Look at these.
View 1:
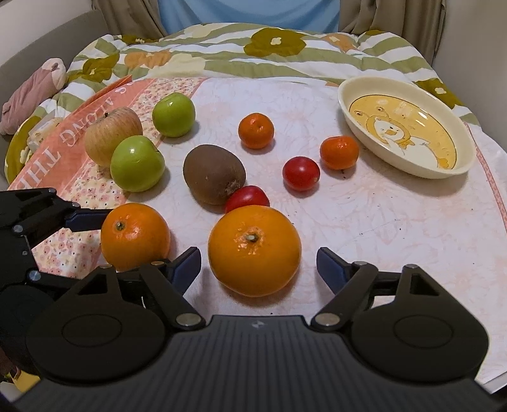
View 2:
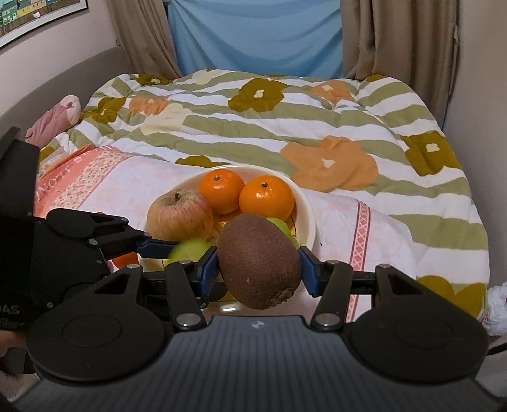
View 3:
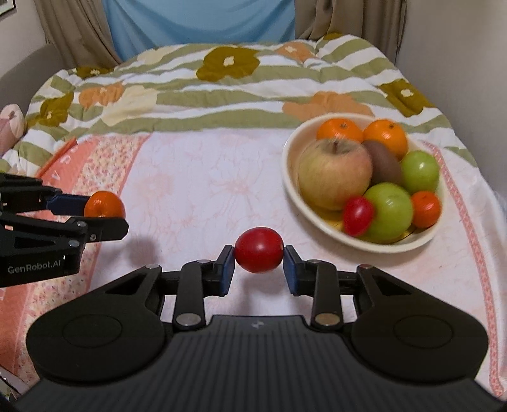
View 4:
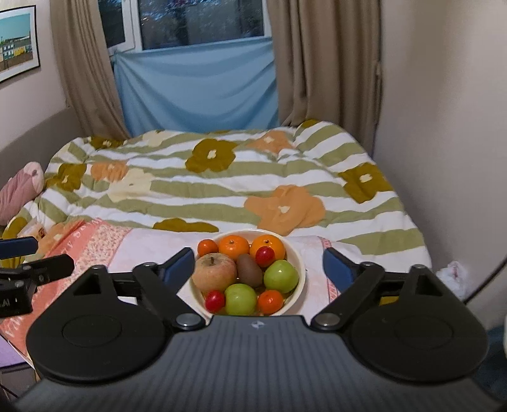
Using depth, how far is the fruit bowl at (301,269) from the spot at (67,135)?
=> 1.754 m
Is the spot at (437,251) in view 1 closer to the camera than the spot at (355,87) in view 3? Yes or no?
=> Yes
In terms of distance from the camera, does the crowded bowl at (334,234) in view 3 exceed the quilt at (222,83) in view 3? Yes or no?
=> No
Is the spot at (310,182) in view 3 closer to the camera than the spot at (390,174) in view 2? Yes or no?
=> Yes
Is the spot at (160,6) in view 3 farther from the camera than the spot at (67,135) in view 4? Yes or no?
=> No
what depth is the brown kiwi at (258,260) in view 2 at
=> 0.116 m
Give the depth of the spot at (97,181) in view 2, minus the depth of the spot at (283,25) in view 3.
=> -0.742 m
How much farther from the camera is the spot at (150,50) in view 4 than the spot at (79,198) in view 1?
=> 1.052 m
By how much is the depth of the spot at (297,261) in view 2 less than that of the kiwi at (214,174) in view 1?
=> 0.066 m
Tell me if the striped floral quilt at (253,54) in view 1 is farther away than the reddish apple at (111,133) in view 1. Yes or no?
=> Yes
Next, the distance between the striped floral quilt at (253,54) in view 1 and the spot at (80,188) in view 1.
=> 0.823 m
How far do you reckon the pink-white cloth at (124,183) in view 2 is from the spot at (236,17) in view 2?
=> 1.353 m
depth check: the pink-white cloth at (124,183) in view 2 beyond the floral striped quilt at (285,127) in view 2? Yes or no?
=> No
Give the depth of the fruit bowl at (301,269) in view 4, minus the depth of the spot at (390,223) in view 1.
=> 0.188 m
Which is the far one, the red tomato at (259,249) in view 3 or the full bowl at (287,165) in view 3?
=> The full bowl
